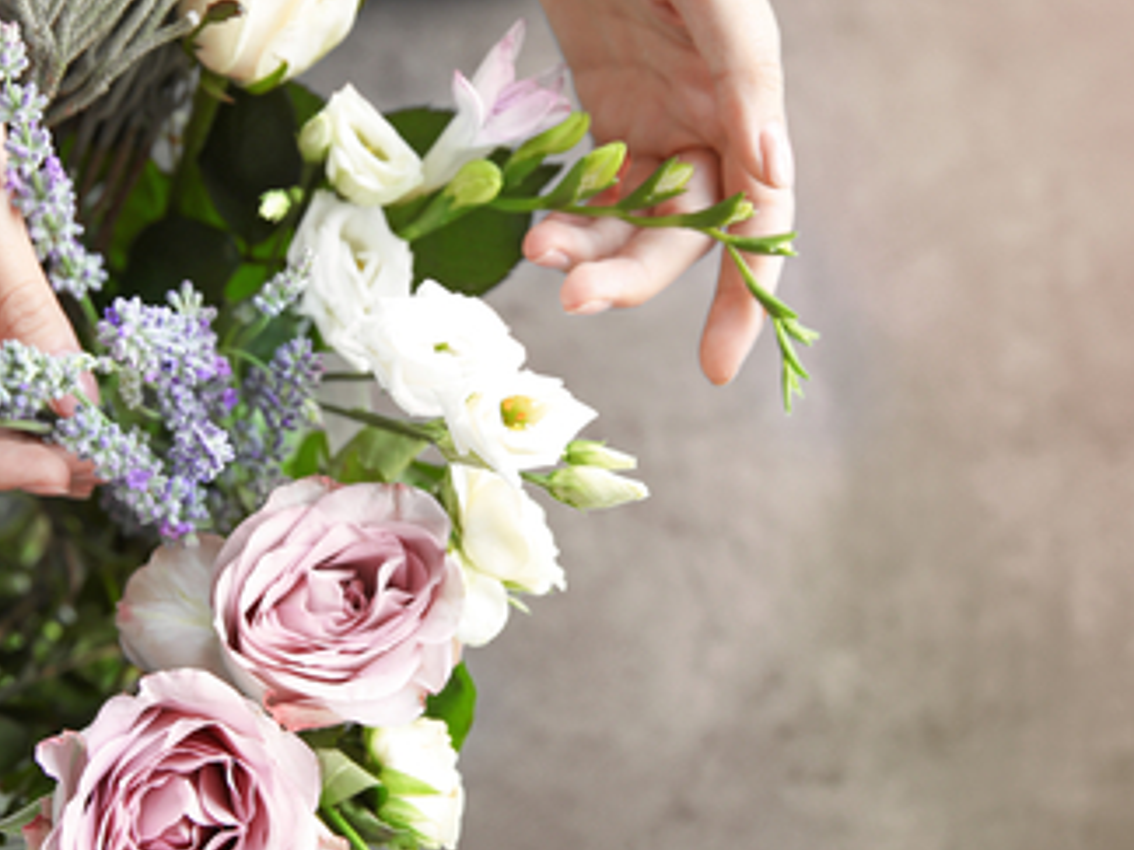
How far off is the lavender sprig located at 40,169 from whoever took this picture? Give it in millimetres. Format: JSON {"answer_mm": 302}
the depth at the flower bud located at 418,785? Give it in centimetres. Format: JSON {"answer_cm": 31}
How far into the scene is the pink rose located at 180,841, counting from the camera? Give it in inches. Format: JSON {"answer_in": 12}
